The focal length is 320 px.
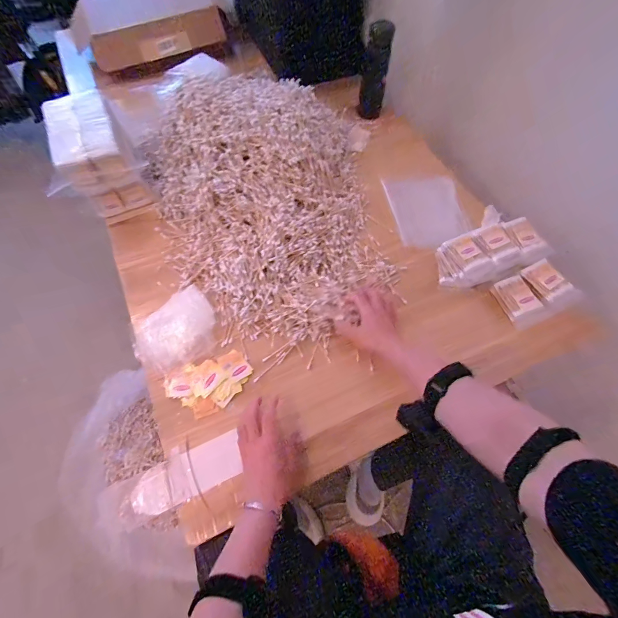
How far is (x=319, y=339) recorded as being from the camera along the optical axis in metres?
0.56

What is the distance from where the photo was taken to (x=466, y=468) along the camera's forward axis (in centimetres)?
34.4

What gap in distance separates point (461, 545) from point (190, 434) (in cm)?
39.0

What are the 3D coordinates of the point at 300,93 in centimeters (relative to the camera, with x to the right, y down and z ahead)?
(-1.7, -46.9, 69.7)

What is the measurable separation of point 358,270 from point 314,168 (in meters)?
0.23

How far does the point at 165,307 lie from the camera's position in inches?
22.36

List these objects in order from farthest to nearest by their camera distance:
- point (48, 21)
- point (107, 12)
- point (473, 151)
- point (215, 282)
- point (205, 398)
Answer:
point (48, 21), point (107, 12), point (473, 151), point (215, 282), point (205, 398)

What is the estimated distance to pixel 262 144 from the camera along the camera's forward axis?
0.65 meters

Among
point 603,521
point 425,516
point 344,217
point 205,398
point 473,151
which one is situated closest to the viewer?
point 603,521

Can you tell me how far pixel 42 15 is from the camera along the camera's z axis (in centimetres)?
124.1

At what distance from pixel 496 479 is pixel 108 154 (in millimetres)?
751

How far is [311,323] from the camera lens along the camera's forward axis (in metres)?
0.57

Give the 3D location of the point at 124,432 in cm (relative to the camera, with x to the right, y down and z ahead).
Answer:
(-52.6, 35.3, 91.2)

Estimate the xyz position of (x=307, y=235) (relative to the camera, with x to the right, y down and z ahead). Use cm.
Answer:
(-0.3, -14.2, 62.0)

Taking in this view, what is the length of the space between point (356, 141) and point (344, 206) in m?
0.22

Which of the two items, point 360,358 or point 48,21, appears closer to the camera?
point 360,358

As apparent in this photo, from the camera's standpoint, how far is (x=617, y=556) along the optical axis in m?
0.22

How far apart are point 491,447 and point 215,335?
0.44 m

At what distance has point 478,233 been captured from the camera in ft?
1.97

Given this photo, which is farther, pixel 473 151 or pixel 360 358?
pixel 473 151

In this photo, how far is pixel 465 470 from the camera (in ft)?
1.13

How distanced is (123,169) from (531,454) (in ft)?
2.47

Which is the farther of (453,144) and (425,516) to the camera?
(453,144)
